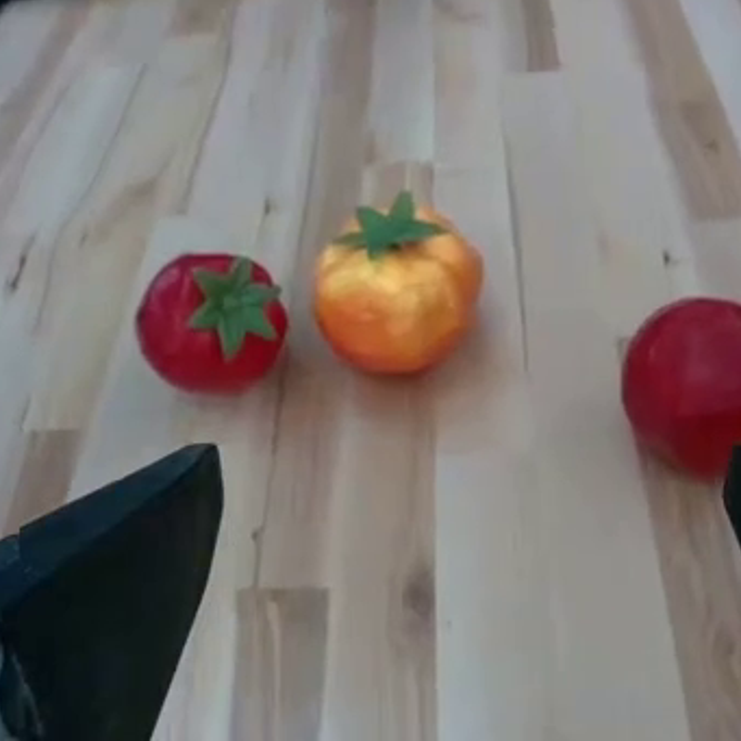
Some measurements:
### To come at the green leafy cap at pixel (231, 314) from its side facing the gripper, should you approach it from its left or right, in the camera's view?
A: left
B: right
B

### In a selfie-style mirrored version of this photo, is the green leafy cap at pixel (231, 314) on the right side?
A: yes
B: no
A

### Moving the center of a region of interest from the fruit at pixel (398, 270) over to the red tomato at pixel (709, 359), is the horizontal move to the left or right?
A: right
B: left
A

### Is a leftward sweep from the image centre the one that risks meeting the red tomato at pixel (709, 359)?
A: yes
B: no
B

